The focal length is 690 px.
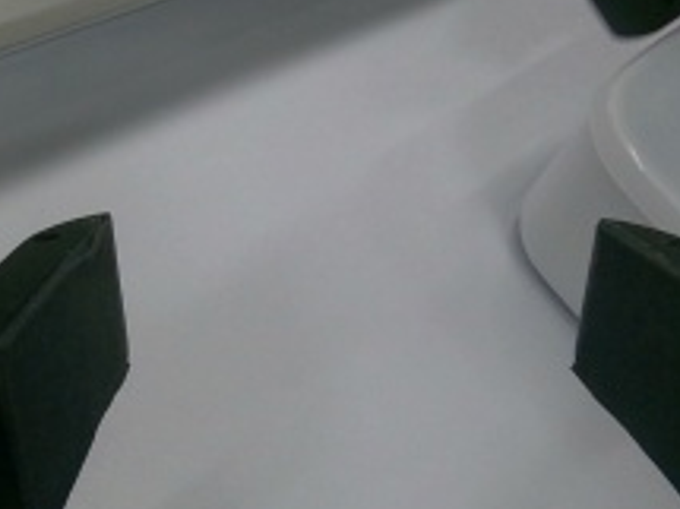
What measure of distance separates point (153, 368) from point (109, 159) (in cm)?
7.0

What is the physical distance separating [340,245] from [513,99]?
106mm

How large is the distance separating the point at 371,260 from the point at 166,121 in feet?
0.267

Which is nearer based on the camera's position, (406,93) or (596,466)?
(596,466)

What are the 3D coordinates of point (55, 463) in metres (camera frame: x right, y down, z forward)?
(-0.035, 0.026, 0.081)

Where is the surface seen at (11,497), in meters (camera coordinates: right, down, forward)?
(-0.037, 0.027, 0.074)

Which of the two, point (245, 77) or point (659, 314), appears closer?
point (659, 314)

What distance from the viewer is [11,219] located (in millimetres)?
192

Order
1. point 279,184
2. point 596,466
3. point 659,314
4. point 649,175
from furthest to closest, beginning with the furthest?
point 279,184, point 596,466, point 649,175, point 659,314

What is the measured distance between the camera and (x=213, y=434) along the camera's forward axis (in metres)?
0.177

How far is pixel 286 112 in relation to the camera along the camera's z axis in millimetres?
241

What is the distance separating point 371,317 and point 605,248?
0.112 metres

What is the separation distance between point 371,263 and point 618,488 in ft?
0.323

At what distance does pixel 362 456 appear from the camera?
0.185 m

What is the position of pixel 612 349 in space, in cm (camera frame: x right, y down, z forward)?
(4.0, 1.4, 10.2)

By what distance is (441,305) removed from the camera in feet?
0.714

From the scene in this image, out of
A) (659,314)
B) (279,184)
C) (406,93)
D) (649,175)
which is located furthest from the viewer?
(406,93)

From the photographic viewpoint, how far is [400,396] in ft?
0.648

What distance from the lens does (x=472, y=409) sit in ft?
0.662

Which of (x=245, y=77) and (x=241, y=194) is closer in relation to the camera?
(x=241, y=194)

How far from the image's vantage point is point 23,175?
200mm

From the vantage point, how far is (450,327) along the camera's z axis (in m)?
0.214

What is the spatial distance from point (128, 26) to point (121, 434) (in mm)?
146
